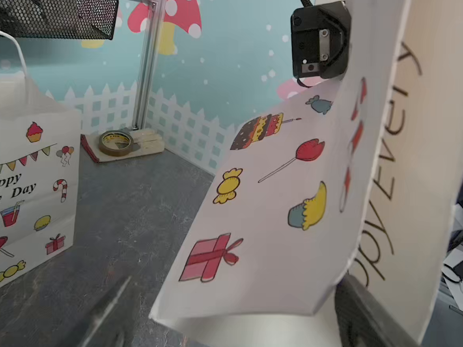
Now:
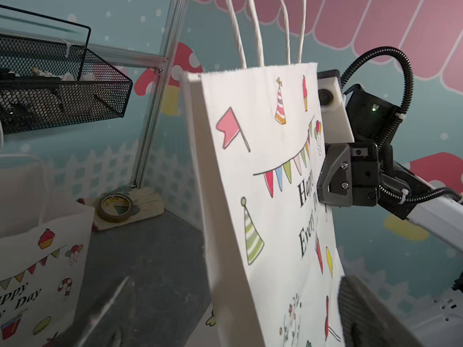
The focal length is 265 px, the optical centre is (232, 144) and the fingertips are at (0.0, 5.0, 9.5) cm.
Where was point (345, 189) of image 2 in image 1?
[324, 61]
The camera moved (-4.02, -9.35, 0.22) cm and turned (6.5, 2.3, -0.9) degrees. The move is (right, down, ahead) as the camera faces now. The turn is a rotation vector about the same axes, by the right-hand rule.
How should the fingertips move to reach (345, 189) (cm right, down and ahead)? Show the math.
Same point in image 1: (324, 61)
Lens distortion: small, but non-square pixels can throw off triangulation
Estimated depth ≈ 28.3 cm
Right of the camera ≈ 12.1 cm
Down from the camera ≈ 4.5 cm
From the fingertips = (right, down, depth) - fingertips = (12.1, 4.5, 28.3) - (0.0, 5.0, 9.5) = (12.1, -0.5, 18.8) cm
Is that point where the fingertips would close? no
